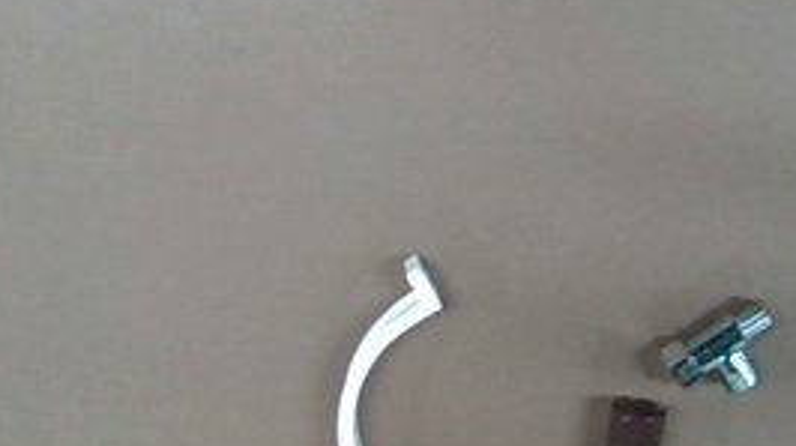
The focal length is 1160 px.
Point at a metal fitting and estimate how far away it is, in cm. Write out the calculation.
Position in the image: (716, 348)
Endpoints: (683, 386), (772, 321)
Span in pixels = sqrt((772 - 683)^2 + (386 - 321)^2) = 110 px
Real span ≈ 5.8 cm
Distance = focal length * real span / span in pixels = 1160 * 5.8 / 110 = 61.2 cm
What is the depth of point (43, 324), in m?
0.640
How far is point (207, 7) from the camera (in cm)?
60.2
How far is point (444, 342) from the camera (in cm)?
63.3
